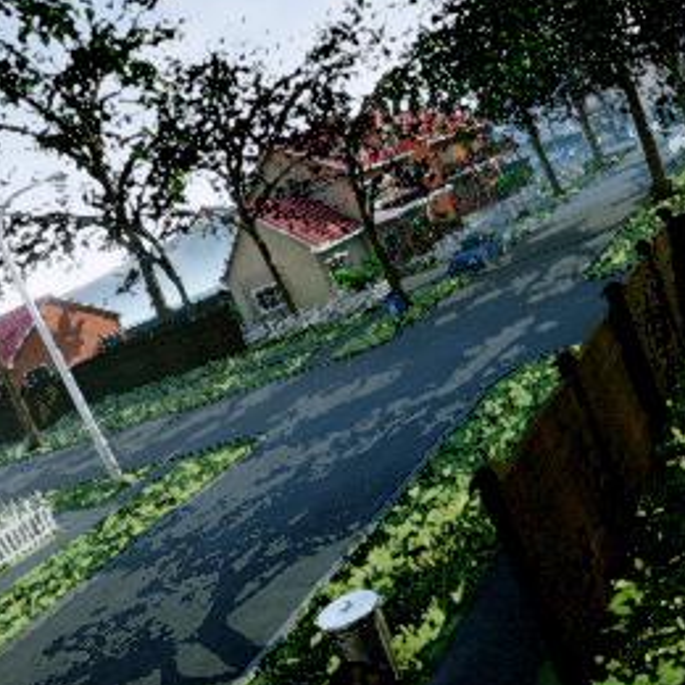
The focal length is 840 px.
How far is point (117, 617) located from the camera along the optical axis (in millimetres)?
14556

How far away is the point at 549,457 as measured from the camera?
8.05 m

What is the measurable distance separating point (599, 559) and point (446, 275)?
31.9 metres

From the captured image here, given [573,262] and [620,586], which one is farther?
[573,262]

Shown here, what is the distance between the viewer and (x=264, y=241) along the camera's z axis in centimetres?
4461

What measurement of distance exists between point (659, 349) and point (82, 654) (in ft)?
33.7

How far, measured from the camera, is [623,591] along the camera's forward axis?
8.39m

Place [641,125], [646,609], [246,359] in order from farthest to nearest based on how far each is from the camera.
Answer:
[246,359] → [641,125] → [646,609]

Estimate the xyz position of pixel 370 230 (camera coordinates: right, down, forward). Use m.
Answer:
(1.29, -4.47, 34.04)

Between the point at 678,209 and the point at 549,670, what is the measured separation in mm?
25540

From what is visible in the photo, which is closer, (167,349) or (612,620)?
(612,620)

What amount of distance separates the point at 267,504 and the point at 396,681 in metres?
8.71

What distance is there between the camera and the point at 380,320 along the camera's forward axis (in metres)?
34.8

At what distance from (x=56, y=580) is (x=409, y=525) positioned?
922cm

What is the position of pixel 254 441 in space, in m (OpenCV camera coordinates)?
(-2.26, 2.71, 23.16)

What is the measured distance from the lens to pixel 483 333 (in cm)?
2407

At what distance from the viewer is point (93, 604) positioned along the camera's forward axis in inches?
621

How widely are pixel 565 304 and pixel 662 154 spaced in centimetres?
3730

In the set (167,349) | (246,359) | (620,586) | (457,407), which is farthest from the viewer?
(167,349)

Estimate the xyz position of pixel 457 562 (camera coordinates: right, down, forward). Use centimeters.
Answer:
(153, 285, 1076)

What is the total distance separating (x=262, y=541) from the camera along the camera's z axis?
49.5 feet

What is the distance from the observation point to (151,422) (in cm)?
3441

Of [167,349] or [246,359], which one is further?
[167,349]
